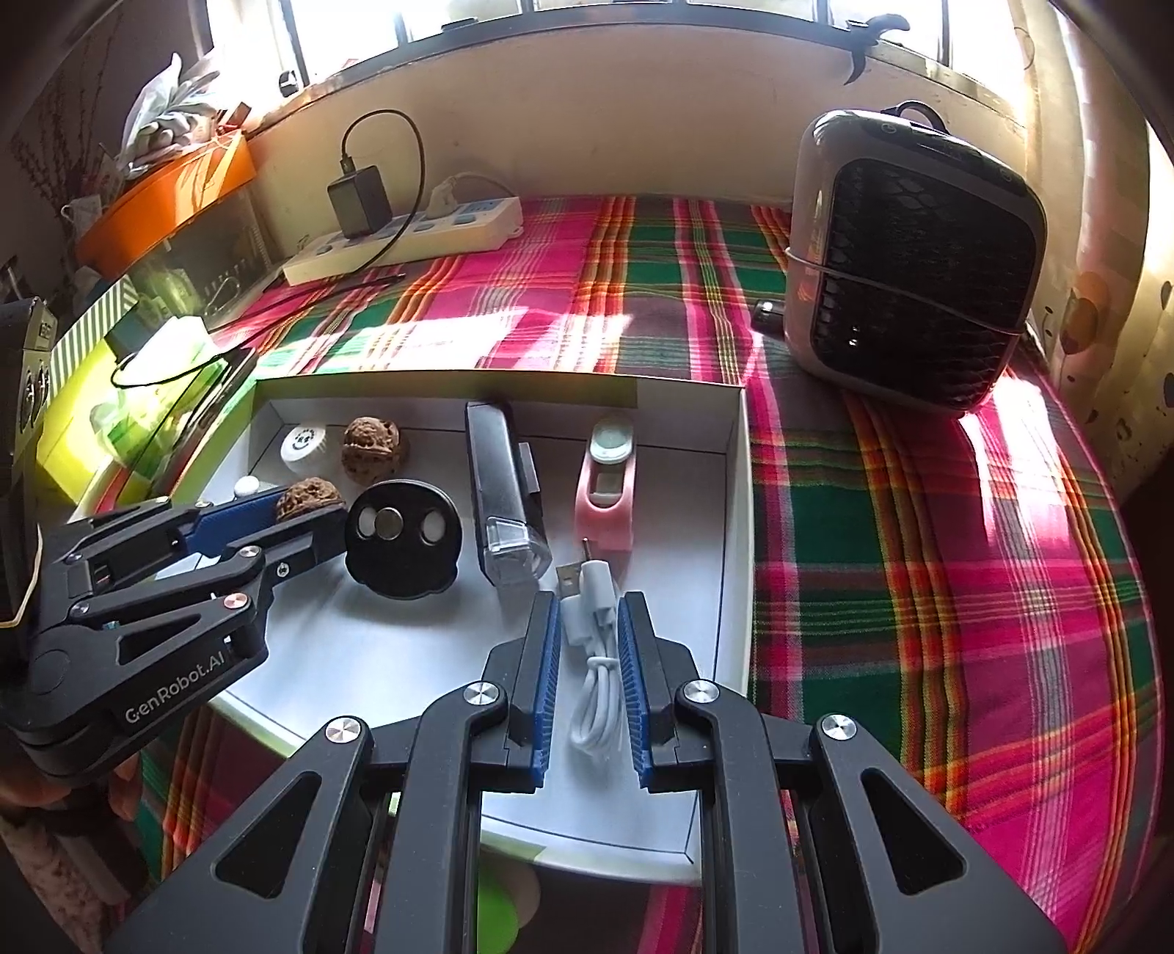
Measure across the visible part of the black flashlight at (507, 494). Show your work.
Actual size ≈ 2.2 cm
Endpoints: (471, 498), (539, 492)
Size in pixels = sqrt((539 - 471)^2 + (498 - 492)^2) = 68 px
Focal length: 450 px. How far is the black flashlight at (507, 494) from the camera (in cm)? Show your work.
Depth = focal length * actual size / size in pixels = 450 * 2.2 / 68 = 14.6 cm
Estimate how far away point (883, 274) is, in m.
0.14
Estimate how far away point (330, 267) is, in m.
0.35
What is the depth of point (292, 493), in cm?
14.9
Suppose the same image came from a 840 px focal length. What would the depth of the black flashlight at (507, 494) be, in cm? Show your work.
Depth = focal length * actual size / size in pixels = 840 * 2.2 / 68 = 27.2 cm
